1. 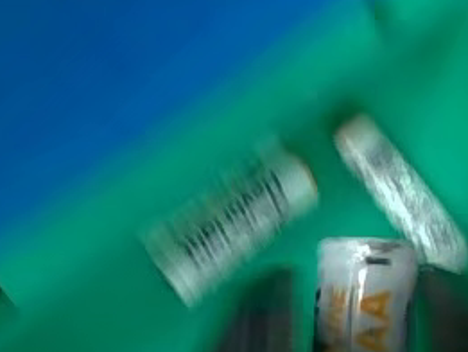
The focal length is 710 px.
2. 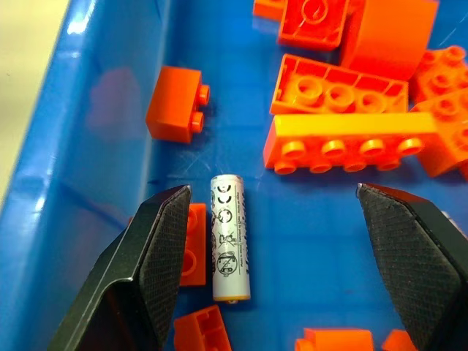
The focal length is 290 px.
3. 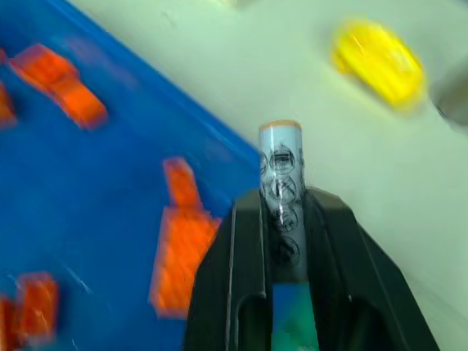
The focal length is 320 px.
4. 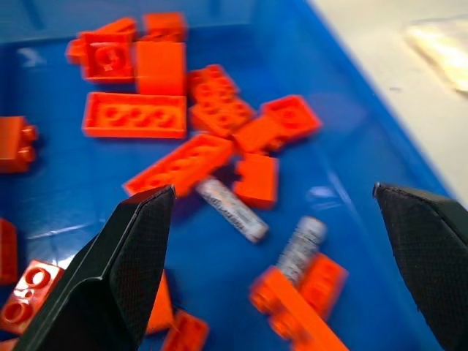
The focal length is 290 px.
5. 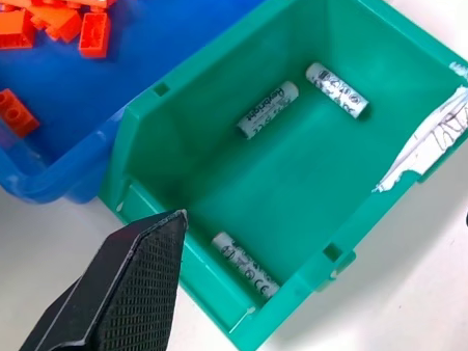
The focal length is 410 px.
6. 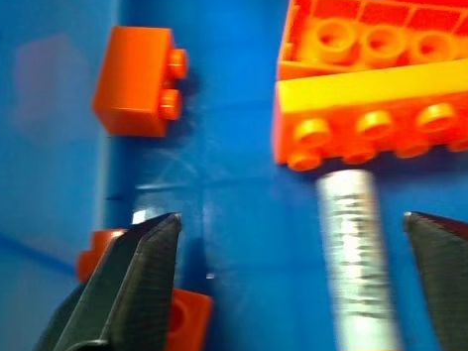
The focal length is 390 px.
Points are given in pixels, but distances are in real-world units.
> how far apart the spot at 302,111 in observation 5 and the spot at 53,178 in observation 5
They're about 15.7 centimetres apart.
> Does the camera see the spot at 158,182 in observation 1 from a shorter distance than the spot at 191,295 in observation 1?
yes
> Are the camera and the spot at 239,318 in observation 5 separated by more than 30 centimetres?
no
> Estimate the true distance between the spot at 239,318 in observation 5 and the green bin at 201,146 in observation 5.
10.4 centimetres or so.
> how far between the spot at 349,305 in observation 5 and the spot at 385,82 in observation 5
Close to 13.3 centimetres.
